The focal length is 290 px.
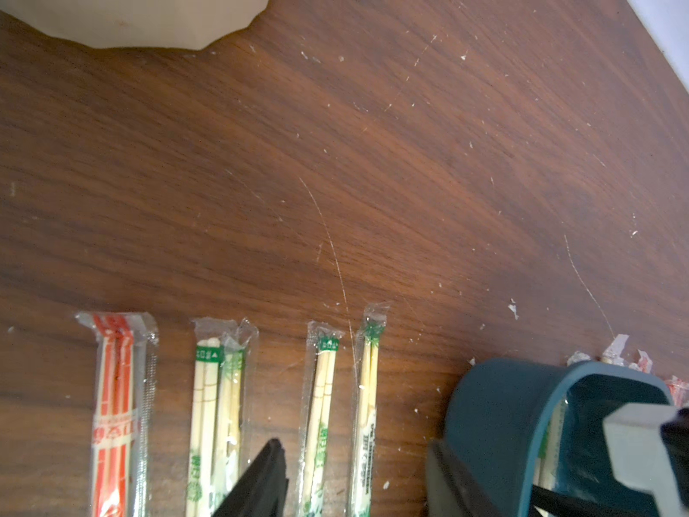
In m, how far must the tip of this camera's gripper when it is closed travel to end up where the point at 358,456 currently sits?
0.076

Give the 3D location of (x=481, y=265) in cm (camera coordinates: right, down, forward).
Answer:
(9.8, 0.5, 20.3)

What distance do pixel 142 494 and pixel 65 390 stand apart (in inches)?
1.96

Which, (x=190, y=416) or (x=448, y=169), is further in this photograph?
(x=448, y=169)

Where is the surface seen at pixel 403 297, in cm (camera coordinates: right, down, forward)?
(3.6, 2.3, 17.4)

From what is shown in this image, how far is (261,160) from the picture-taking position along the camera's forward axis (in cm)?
14.4

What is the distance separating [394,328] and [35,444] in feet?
0.520

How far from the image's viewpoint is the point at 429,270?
183 mm

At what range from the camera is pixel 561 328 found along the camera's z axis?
0.239 meters

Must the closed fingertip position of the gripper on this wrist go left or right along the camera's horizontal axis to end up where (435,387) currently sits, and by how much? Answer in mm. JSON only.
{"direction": "right", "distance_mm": 56}

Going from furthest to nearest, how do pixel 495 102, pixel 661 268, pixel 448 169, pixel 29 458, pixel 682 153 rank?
pixel 682 153
pixel 661 268
pixel 495 102
pixel 448 169
pixel 29 458

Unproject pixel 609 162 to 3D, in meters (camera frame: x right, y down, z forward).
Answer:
(0.259, -0.087, 0.281)

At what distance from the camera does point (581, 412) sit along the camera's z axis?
0.723 ft

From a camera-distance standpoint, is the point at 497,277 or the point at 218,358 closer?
the point at 218,358

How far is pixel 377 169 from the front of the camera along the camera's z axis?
171mm

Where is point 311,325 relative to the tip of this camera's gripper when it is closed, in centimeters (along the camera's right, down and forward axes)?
(-2.0, -2.4, 5.8)

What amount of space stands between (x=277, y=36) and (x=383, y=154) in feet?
0.245

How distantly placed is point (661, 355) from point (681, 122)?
26.6 centimetres

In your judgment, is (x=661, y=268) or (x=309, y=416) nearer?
(x=309, y=416)

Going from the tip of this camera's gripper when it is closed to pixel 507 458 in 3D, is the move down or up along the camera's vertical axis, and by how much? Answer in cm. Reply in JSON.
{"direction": "down", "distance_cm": 3.0}

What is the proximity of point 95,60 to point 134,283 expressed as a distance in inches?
3.18

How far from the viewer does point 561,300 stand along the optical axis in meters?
0.240

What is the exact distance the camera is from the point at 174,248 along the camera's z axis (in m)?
0.127

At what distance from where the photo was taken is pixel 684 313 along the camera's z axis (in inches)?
13.69

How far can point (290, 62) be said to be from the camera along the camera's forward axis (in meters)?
0.152

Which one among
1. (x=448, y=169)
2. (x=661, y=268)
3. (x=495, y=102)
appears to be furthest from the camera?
(x=661, y=268)

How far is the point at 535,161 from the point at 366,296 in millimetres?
182
